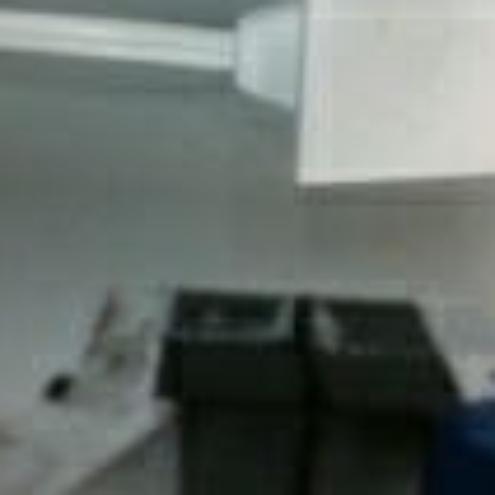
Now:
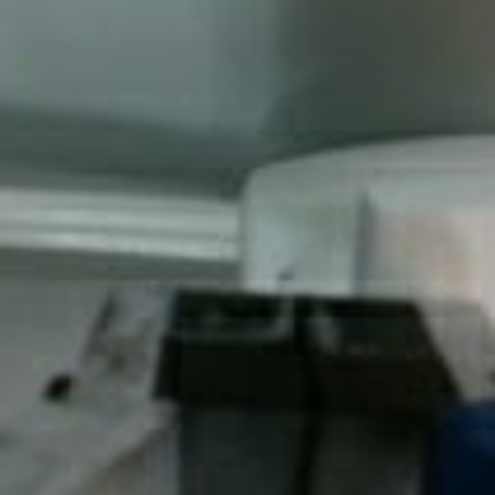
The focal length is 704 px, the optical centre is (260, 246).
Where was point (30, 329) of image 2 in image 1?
[96, 137]
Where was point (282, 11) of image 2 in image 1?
out of view
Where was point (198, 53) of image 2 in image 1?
out of view
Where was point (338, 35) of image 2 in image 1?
out of view
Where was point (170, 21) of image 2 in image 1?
out of view
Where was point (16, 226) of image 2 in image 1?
[98, 42]
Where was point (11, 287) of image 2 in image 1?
[85, 105]
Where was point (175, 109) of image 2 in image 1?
out of view
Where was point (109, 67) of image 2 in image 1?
out of view
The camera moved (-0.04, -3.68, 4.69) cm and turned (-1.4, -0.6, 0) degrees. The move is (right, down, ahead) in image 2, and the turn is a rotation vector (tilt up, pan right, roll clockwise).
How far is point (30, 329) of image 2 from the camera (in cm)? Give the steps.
Same point in image 1: (96, 137)
Lens distortion: small
Without the rotation = (96, 137) rotated by (1.4, 0.6, 0) degrees = (103, 120)
Disparity in y = 120 - 329 = -209 px
Pixels from centre = 120 - 246 = -126 px
Depth = (focal length * move down - pixels from centre * move ahead) / disparity = (704 * (-3.68) - (-126) * 4.69) / (-209) = (-2590.72 - (-590.94)) / (-209) = -1999.78 / (-209) = 9.6 cm
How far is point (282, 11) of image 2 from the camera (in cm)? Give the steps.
Same point in image 1: out of view, so can't triangulate
Depth: about 7.6 cm
